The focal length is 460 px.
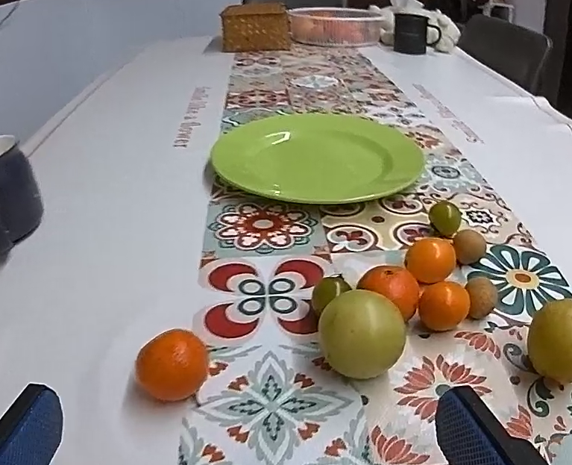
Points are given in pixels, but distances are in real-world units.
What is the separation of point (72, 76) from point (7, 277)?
172.9 centimetres

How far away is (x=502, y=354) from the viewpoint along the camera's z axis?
0.868 ft

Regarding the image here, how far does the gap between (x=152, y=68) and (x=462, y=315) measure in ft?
2.886

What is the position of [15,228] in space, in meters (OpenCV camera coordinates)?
(-0.244, -0.007, 0.364)

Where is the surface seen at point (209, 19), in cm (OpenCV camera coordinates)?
(-33.8, -99.2, 194.5)

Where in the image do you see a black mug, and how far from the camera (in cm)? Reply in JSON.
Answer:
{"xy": [411, 32], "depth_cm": 99.5}

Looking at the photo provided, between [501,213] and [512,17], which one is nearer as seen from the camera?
[501,213]

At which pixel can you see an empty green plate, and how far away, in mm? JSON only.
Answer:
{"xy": [316, 157], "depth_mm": 492}

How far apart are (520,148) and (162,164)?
455 mm

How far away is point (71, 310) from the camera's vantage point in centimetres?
30.1

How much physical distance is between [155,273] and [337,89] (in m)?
0.520

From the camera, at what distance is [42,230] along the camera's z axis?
393mm

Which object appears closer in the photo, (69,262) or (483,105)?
(69,262)

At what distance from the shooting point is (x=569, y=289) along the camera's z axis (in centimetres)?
31.5

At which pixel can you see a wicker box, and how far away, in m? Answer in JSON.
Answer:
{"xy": [254, 26], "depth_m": 0.996}

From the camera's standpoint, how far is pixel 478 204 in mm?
423

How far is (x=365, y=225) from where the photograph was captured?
1.273 feet

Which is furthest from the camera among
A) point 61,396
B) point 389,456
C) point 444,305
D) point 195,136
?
point 195,136

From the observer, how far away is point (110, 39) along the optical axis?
193.8cm

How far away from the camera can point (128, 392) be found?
0.243m
